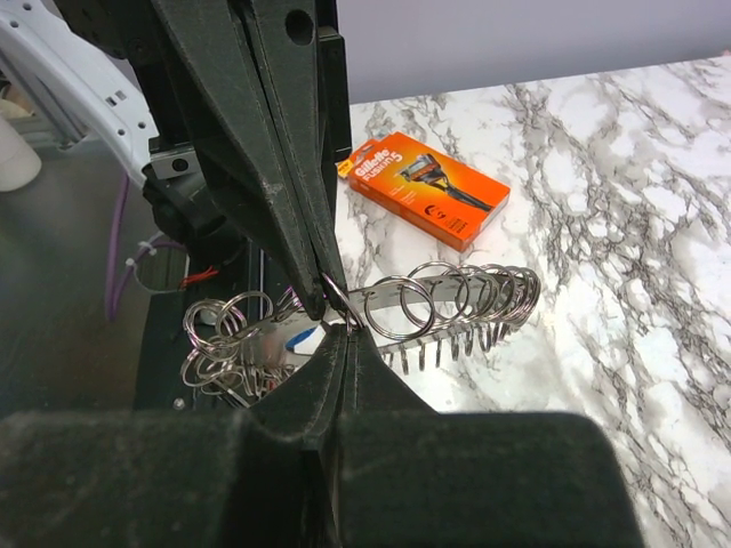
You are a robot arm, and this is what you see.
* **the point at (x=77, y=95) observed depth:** 15.0 inches
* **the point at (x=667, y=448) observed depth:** 15.2 inches
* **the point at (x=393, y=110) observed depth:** 26.3 inches
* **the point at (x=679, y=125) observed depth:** 23.9 inches
